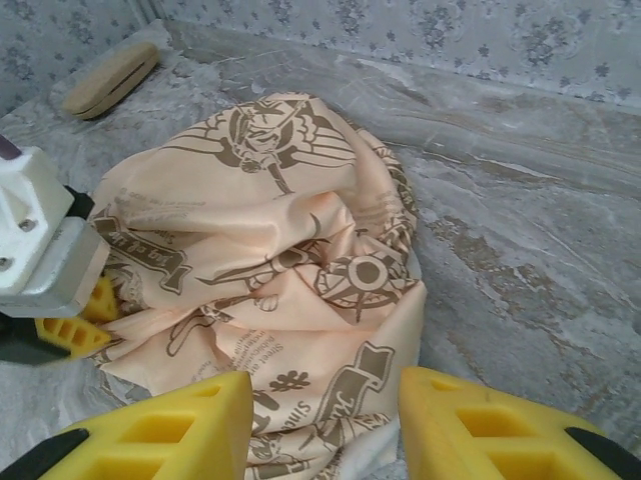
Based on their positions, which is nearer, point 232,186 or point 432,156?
point 232,186

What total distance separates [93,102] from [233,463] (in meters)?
0.542

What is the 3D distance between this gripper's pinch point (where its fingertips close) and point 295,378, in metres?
0.144

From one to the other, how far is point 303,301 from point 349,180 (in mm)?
96

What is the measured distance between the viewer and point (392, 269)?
0.244 meters

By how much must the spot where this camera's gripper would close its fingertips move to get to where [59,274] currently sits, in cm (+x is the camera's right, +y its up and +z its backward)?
(-11.4, 2.1, -7.4)

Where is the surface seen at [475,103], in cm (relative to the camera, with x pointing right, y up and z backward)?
(15.8, 14.1, -40.1)

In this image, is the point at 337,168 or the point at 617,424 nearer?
the point at 617,424

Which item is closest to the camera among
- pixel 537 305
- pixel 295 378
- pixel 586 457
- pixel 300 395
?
pixel 586 457

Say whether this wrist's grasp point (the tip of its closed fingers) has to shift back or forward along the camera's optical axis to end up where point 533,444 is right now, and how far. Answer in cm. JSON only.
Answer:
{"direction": "back", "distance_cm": 3.4}

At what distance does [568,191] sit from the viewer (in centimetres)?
31.4

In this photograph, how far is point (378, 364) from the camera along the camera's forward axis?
0.211 metres

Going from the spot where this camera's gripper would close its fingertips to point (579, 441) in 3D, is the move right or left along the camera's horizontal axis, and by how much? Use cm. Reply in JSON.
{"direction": "right", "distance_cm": 3.8}

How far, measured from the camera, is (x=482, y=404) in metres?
0.072

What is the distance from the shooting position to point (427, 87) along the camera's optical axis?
0.429 meters

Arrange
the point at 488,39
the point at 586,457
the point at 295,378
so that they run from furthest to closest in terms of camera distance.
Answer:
1. the point at 488,39
2. the point at 295,378
3. the point at 586,457

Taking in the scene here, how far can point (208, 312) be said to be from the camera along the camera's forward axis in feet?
0.846

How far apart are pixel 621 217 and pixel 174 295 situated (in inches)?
12.90

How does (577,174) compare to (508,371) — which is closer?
(508,371)

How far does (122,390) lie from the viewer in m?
0.278

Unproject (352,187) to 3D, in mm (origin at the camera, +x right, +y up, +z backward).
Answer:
(22, 38, -284)

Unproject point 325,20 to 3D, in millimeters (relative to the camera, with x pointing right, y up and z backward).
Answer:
(4, 293, -517)

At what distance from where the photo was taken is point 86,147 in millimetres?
475

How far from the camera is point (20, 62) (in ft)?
1.943

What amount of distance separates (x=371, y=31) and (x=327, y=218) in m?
0.352

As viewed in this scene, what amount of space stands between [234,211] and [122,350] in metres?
0.133

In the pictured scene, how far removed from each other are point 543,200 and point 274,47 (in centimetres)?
41.2
